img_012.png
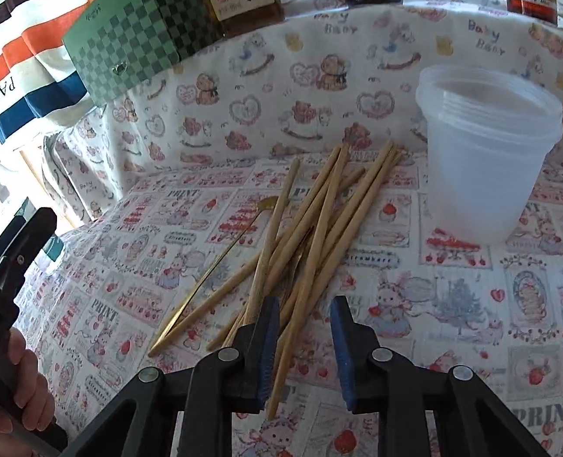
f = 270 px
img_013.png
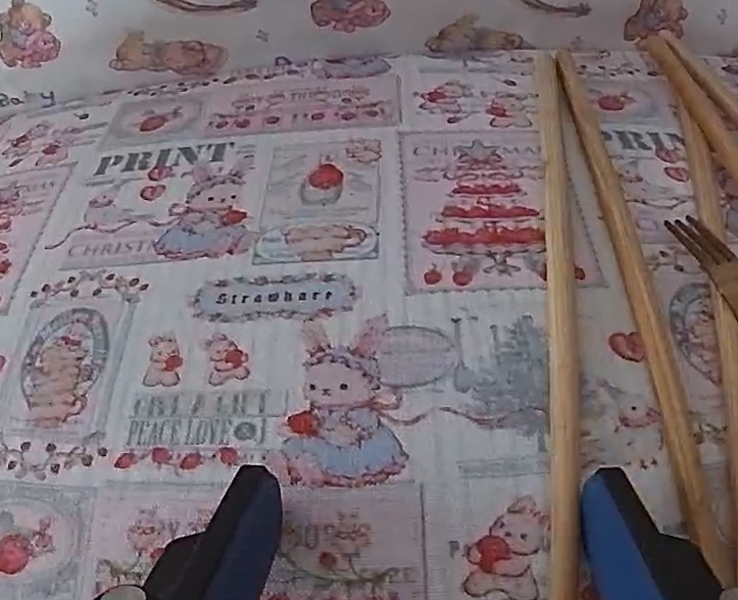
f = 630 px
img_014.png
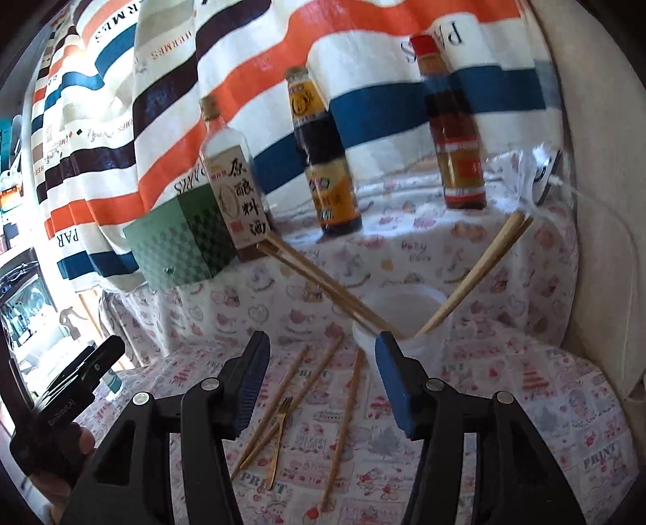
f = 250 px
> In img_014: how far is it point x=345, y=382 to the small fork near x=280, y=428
~9.9 cm
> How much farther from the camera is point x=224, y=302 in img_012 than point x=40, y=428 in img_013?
3.8 cm
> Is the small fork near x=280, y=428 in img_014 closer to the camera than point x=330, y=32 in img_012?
no
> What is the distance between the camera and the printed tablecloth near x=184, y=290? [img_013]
~17.0 cm
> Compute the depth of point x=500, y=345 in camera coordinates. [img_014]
~24.9 cm
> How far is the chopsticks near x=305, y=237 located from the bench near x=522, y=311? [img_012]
~16.0 cm
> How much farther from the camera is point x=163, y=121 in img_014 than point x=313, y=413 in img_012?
19.3 cm
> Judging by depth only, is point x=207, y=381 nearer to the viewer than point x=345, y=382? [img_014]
yes
